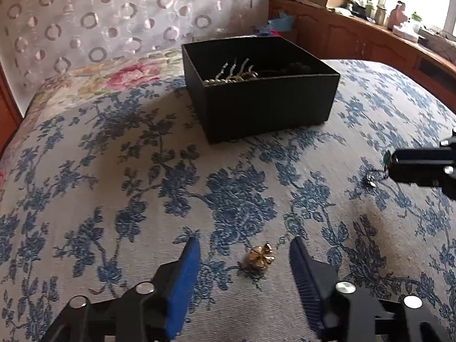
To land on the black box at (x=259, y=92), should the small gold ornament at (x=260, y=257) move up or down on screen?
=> Up.
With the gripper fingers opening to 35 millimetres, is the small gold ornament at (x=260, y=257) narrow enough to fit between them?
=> Yes.
